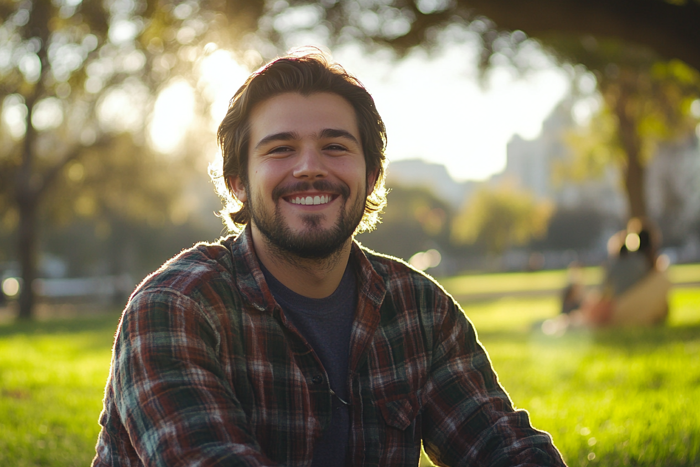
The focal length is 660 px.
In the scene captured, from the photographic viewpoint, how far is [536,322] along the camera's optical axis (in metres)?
13.5

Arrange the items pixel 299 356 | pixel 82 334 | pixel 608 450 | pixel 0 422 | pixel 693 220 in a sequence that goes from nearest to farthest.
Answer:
1. pixel 299 356
2. pixel 608 450
3. pixel 0 422
4. pixel 82 334
5. pixel 693 220

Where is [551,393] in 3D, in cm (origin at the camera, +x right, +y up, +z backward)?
(185, -147, -603)

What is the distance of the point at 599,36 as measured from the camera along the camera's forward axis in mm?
7016

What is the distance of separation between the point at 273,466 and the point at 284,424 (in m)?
0.35

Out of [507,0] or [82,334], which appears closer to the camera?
[507,0]

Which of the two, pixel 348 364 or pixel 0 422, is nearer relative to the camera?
pixel 348 364

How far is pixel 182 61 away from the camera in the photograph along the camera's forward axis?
12.2 metres

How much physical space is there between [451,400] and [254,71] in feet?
5.20

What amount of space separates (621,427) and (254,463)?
3.42 metres

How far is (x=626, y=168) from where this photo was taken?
19431mm

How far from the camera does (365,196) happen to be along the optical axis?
275cm

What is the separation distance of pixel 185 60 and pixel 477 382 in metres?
10.8

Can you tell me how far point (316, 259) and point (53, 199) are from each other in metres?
25.8

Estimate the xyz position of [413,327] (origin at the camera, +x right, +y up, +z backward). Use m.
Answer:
(0.26, -0.38, -2.65)

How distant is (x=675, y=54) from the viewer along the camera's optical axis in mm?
6668

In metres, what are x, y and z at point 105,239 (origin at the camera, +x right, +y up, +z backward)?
(-19.81, -0.45, -53.66)

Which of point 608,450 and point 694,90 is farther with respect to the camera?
point 694,90

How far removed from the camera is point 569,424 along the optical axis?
4670 mm

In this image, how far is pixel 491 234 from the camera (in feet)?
223

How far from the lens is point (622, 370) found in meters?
6.86

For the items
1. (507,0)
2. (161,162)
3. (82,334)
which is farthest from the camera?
(161,162)

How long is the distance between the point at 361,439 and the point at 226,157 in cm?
137
